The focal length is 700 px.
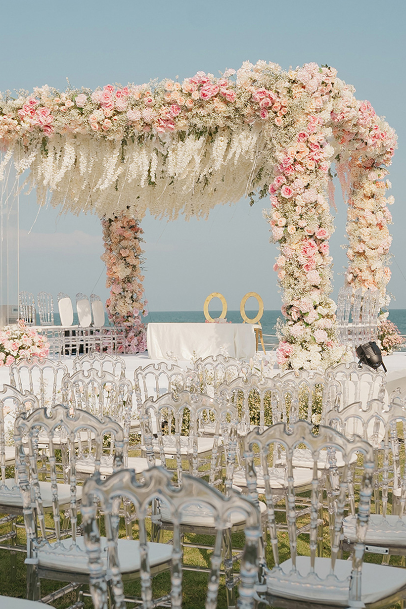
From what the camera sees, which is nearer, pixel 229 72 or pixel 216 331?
pixel 229 72

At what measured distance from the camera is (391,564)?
387 cm

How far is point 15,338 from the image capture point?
9029 mm

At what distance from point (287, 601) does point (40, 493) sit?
3.83 feet

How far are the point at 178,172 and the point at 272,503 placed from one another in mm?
6733

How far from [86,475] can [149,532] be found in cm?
84

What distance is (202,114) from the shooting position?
8115 mm

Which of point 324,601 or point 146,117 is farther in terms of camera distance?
point 146,117

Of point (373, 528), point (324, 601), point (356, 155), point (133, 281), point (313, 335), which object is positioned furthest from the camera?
point (133, 281)

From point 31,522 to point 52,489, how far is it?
0.20 m

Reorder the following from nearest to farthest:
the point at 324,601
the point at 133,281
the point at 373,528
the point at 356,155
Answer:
the point at 324,601, the point at 373,528, the point at 356,155, the point at 133,281

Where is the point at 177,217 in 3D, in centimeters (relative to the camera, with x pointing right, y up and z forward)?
(-40, 136, 1098)

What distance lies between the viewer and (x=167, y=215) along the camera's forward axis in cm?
1095

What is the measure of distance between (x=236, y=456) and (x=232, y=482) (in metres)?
0.56

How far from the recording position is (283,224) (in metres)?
7.73

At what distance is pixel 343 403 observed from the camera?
484 centimetres

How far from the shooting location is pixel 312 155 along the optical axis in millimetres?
7586

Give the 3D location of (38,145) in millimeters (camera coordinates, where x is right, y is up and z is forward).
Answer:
(-2082, 2019, 8896)

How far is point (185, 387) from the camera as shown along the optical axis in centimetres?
449

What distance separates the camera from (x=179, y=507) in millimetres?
1506

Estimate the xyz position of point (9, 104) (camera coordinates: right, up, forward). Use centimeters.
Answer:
(-239, 248, 868)

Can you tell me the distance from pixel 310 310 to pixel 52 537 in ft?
16.2

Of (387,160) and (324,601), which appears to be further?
(387,160)
